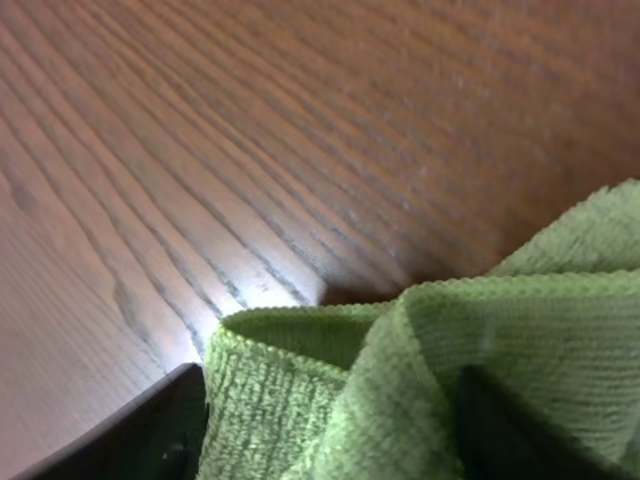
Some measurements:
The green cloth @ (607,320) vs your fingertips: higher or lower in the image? higher
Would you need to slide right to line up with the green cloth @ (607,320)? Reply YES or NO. YES
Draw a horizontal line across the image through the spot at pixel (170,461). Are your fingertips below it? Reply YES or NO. NO
